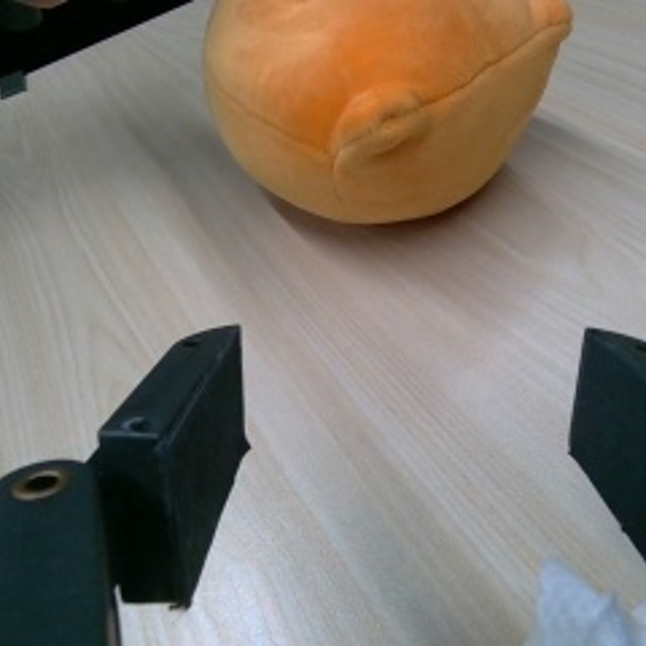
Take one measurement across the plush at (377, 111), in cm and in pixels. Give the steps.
Physical span ~ 12.3 cm
Edge pixels: (211, 111), (531, 111)
Span in pixels = 531 - 211 = 320 px
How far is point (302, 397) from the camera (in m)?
0.21
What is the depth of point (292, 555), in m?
0.17
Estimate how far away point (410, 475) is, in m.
0.18
